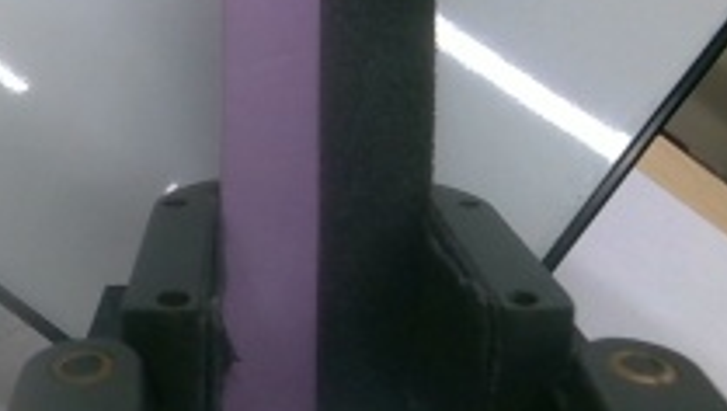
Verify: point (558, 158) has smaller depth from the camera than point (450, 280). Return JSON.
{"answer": false}
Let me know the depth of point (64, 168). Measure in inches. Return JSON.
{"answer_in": 5.4}
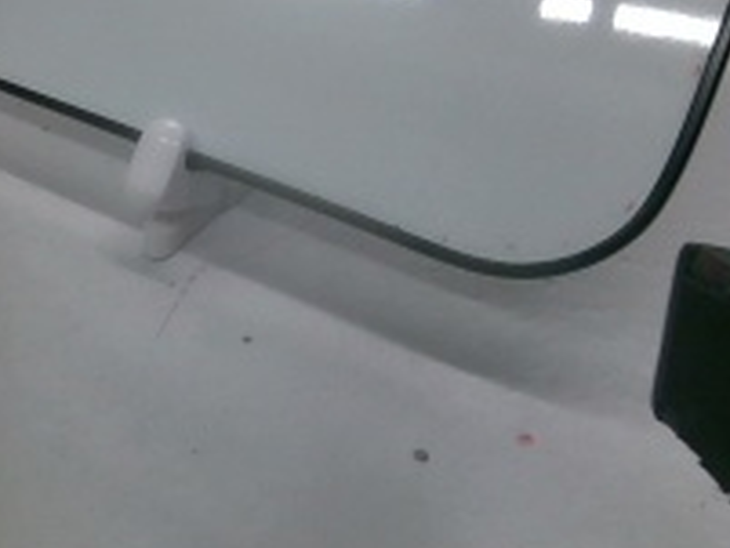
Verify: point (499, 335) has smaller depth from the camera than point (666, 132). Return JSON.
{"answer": false}
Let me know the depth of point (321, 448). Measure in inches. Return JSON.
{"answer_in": 6.5}
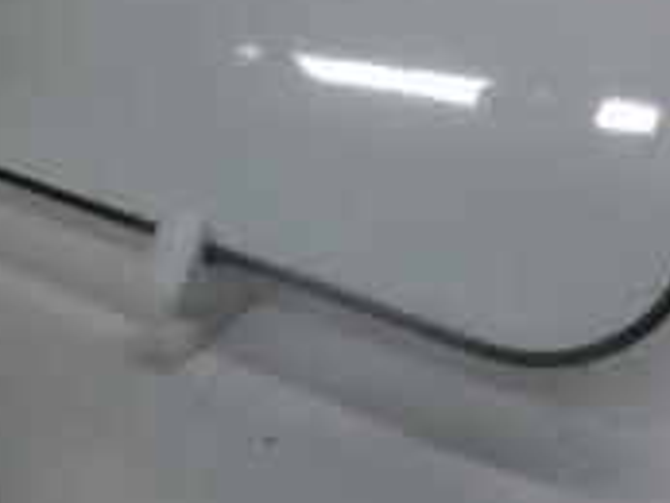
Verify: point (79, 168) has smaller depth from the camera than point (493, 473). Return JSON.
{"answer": false}
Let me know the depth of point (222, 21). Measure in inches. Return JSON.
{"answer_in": 7.9}
